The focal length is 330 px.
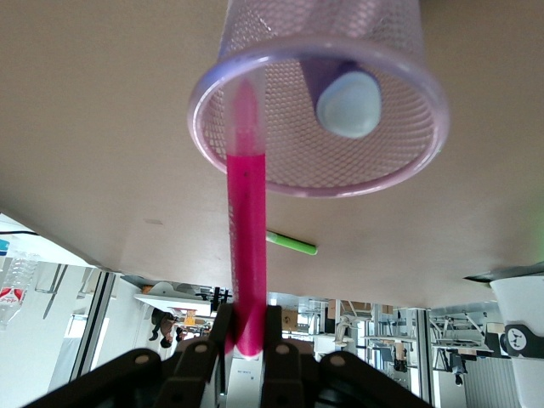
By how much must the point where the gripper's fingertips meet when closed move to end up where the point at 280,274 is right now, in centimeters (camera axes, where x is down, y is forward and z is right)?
(12.6, 71.3, 2.6)

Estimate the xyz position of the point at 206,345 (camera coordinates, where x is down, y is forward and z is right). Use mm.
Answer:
(51, 119, -25)

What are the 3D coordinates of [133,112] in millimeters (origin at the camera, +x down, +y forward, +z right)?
(-77, 271, -116)

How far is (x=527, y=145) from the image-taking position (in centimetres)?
26.2

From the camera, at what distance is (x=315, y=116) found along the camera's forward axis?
0.361 feet

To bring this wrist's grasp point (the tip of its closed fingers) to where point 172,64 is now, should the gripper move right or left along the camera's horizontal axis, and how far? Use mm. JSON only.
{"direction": "left", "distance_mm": 57}

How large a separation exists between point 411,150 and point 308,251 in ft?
1.493

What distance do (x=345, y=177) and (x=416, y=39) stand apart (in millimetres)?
69

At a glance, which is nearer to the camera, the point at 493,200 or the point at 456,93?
the point at 456,93

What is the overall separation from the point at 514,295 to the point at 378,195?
1.465ft

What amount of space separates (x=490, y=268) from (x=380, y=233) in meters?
0.291

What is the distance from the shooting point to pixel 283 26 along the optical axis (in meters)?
0.124

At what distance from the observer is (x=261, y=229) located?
13.1 centimetres

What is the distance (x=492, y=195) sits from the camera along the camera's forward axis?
13.59 inches

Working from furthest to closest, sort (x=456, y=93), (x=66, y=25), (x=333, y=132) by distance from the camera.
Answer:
(x=456, y=93) → (x=66, y=25) → (x=333, y=132)

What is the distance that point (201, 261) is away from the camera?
0.809m

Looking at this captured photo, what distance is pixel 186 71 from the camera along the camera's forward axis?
0.732ft

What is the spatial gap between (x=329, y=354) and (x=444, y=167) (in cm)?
25.1

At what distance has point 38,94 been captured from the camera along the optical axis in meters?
0.260

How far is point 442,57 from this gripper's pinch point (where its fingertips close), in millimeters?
186

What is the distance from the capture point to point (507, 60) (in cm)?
19.0

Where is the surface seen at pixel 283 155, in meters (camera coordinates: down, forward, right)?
(-0.026, 0.172, 0.005)

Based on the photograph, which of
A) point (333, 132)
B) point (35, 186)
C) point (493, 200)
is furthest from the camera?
point (35, 186)

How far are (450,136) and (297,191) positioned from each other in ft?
0.530

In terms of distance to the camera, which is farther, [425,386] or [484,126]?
[425,386]

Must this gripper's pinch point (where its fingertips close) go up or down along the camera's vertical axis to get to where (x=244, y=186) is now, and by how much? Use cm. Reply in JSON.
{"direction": "up", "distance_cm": 6.7}

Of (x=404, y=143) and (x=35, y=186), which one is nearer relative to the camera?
(x=404, y=143)
